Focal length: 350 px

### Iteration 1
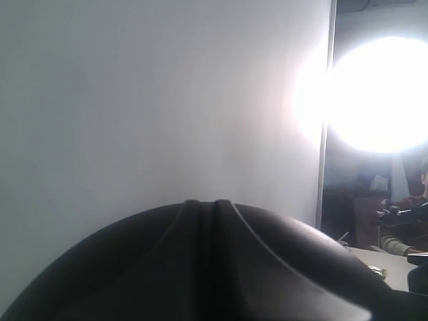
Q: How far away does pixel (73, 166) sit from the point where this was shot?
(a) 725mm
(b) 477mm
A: b

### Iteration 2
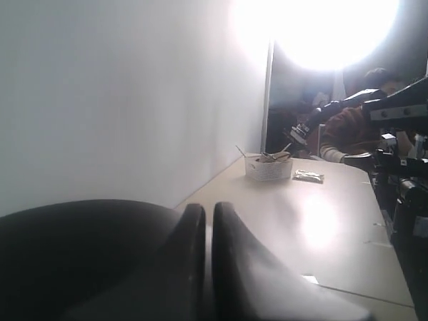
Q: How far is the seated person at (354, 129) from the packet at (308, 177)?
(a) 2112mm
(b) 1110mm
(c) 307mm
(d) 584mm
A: d
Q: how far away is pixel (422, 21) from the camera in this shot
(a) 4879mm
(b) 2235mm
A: b
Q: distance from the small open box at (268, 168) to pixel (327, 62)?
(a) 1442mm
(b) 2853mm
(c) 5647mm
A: a
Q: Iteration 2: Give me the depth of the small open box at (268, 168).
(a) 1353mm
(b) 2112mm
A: a
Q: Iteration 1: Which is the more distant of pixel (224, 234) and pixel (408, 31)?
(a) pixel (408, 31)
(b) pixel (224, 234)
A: a
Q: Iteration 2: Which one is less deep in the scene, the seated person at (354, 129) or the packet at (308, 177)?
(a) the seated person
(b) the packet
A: b
